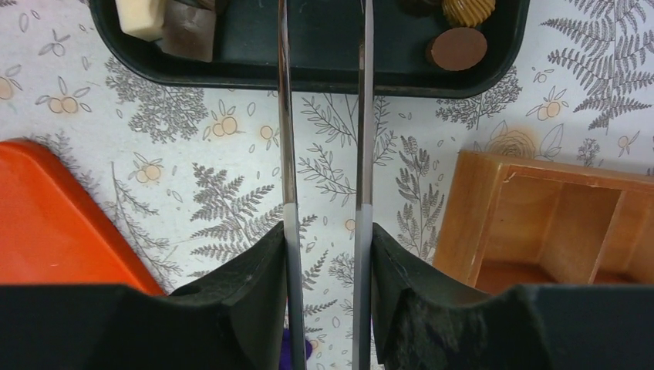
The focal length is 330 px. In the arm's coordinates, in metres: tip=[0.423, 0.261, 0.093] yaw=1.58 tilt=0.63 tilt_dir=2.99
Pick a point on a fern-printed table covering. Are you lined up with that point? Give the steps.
Fern-printed table covering: pixel (169, 149)
Spot straight below the gripper: (314, 184)
Error right in the image ≈ -0.095 m
Error up in the image ≈ 0.026 m
Image right, in the arm's axes = (cos(yaw), sin(yaw)) = (cos(1.58), sin(1.58)) = (-0.009, 1.000)
Image up, in the arm's axes = (-sin(yaw), cos(yaw)) = (-1.000, -0.009)
Move = error right · image right + error up · image up = -0.095 · (-0.009, 1.000) + 0.026 · (-1.000, -0.009) = (-0.025, -0.095) m
Target = tip + move = (0.423, 0.261) + (-0.025, -0.095) = (0.398, 0.166) m
Length of the move = √((-0.025)² + (-0.095)²) = 0.098 m
Lined up (within 0.02 m)? 0.098 ≥ 0.02, so no
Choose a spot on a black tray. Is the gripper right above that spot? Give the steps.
Black tray: pixel (325, 21)
Spot straight below the gripper: (314, 184)
Error right in the image ≈ 0.008 m
Error up in the image ≈ 0.104 m
Image right, in the arm's axes = (cos(yaw), sin(yaw)) = (cos(1.58), sin(1.58)) = (-0.009, 1.000)
Image up, in the arm's axes = (-sin(yaw), cos(yaw)) = (-1.000, -0.009)
Move = error right · image right + error up · image up = 0.008 · (-0.009, 1.000) + 0.104 · (-1.000, -0.009) = (-0.104, 0.007) m
Target = tip + move = (0.423, 0.261) + (-0.104, 0.007) = (0.319, 0.268) m
Length of the move = √((-0.104)² + 0.007²) = 0.104 m
Lined up (within 0.02 m)? 0.104 ≥ 0.02, so no
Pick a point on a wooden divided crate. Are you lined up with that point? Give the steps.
Wooden divided crate: pixel (548, 223)
Spot straight below the gripper: (314, 184)
Error right in the image ≈ 0.180 m
Error up in the image ≈ -0.036 m
Image right, in the arm's axes = (cos(yaw), sin(yaw)) = (cos(1.58), sin(1.58)) = (-0.009, 1.000)
Image up, in the arm's axes = (-sin(yaw), cos(yaw)) = (-1.000, -0.009)
Move = error right · image right + error up · image up = 0.180 · (-0.009, 1.000) + (-0.036) · (-1.000, -0.009) = (0.034, 0.180) m
Target = tip + move = (0.423, 0.261) + (0.034, 0.180) = (0.457, 0.441) m
Length of the move = √(0.034² + 0.180²) = 0.183 m
Lined up (within 0.02 m)? 0.183 ≥ 0.02, so no
